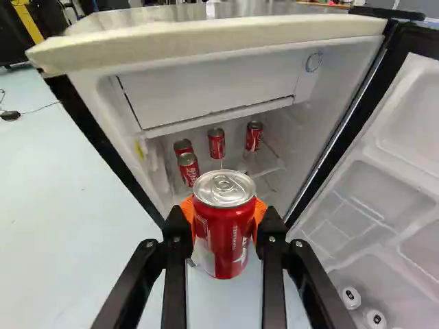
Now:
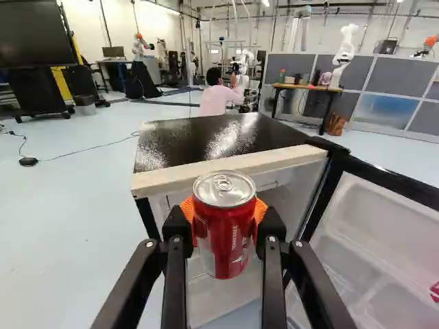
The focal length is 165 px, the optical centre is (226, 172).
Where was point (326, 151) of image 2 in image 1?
[382, 22]
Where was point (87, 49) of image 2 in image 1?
out of view
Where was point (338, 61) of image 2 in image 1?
out of view
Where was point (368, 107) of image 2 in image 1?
hidden
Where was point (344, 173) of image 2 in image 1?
[410, 55]
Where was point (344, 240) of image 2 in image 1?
[389, 163]
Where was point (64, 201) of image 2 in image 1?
[54, 154]
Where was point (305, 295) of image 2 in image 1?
on the gripper
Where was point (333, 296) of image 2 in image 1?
on the gripper
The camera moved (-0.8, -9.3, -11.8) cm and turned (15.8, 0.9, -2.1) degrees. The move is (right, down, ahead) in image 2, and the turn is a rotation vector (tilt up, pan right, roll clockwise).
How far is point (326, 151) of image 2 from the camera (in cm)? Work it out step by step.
In image 1: (382, 22)
Lens distortion: too large to triangulate
Depth: about 39.7 cm
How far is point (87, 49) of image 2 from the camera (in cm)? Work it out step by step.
In image 1: out of view, so can't triangulate
Depth: about 508.9 cm
